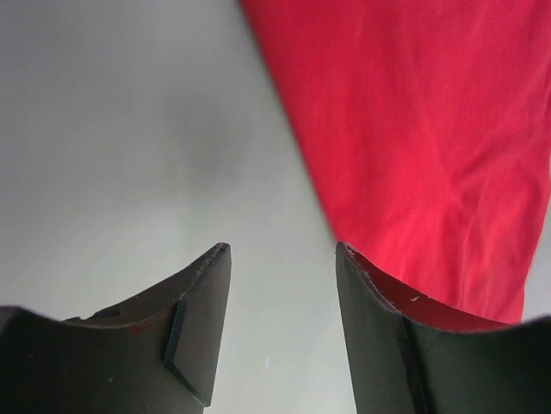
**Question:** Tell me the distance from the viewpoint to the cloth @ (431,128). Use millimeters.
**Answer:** Around 235 millimetres.

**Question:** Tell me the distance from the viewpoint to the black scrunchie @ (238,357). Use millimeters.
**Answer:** I'd need a view that shows the black scrunchie, and this one doesn't.

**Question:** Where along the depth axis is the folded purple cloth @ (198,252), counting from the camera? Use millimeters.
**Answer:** No folded purple cloth in view, so I can't say.

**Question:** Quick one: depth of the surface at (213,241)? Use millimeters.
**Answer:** Around 187 millimetres.

